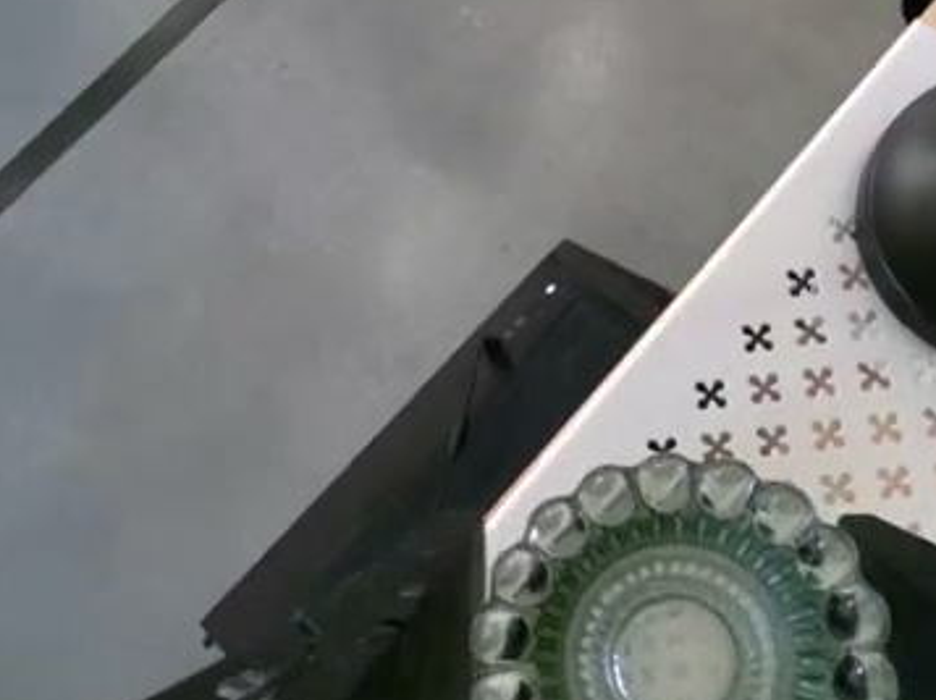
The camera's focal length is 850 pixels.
the squat green holder at (685, 664) depth estimate: 8.8 cm
